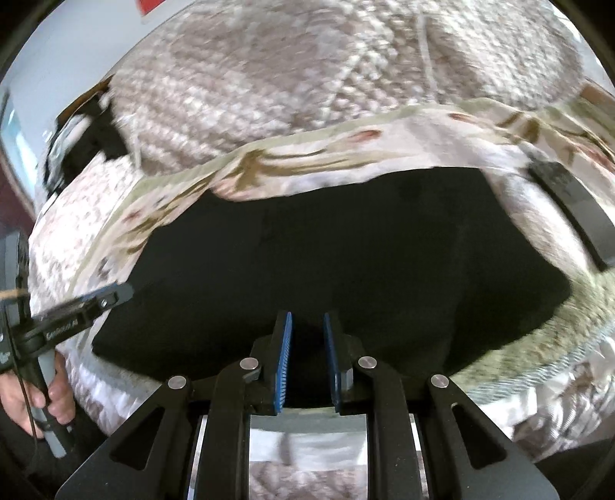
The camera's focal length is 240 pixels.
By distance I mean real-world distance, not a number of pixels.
Distance between the spot at (405, 330) and the spot at (485, 334) please
Answer:
The segment joining the spot at (405, 330) and the spot at (485, 334) has a length of 1.9 inches.
Estimate the camera's range to the spot at (287, 427).
Answer:
The distance between the camera and the spot at (287, 427) comes out to 4.6 inches.
Could you estimate how far the spot at (343, 369) is from the camera?
Answer:
The spot at (343, 369) lies at roughly 2.9 inches from the camera.
